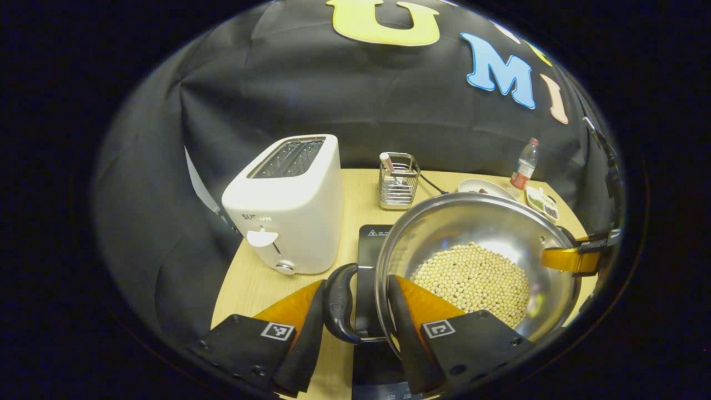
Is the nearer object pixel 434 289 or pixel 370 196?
pixel 434 289

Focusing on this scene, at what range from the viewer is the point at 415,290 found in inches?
4.31

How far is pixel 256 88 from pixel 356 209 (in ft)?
1.482

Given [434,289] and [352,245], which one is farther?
[352,245]

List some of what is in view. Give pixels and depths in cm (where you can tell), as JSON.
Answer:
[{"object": "wire basket", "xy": [399, 180]}, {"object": "white toaster", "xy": [288, 205], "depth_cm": 14.3}, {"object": "steel pot", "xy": [477, 222], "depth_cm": 22.2}, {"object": "black induction cooktop", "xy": [369, 245], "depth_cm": 24.7}]

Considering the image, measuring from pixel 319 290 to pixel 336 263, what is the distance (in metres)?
0.163

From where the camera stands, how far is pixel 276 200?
142mm

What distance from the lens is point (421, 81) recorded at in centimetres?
34.5

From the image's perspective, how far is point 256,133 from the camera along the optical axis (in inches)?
16.60

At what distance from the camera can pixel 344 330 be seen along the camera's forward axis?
0.085 m

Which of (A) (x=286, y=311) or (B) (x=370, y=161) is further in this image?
(B) (x=370, y=161)

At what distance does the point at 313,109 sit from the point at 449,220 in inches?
16.63

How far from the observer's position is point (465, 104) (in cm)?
37.6

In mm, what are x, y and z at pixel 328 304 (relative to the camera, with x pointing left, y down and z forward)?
(19, 81, 102)

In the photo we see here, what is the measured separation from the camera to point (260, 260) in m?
0.270

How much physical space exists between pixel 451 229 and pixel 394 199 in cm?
17.2

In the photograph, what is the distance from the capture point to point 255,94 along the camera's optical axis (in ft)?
1.097

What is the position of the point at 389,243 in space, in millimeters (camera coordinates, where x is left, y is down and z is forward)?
(-32, 45, 159)
